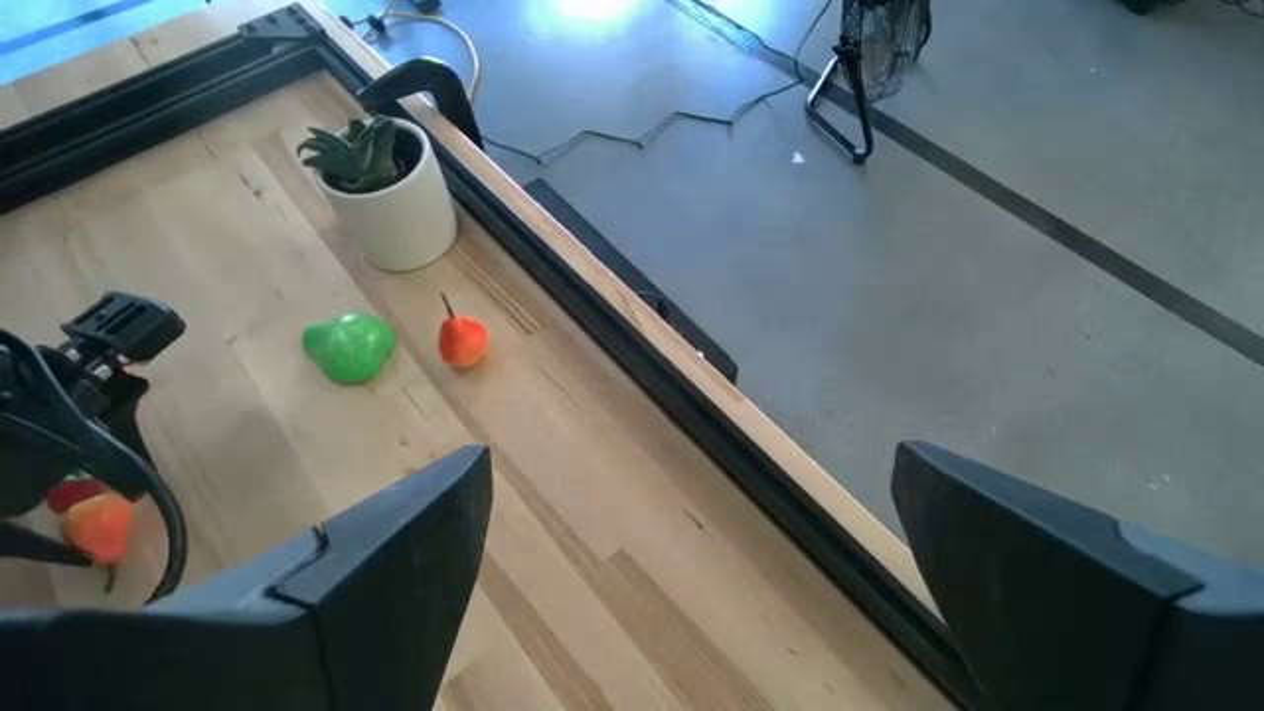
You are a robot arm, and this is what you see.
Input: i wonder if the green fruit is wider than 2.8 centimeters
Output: Yes
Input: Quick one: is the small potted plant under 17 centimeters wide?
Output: Yes
